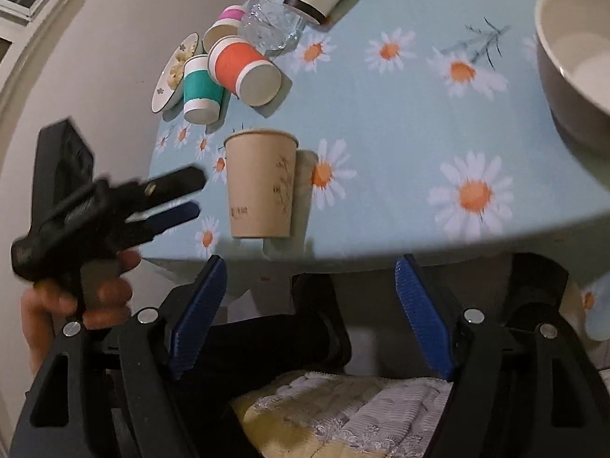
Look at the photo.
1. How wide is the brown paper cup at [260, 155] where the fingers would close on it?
5.7 cm
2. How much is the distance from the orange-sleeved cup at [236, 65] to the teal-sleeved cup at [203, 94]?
10.3 cm
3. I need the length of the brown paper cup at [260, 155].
8.8 cm
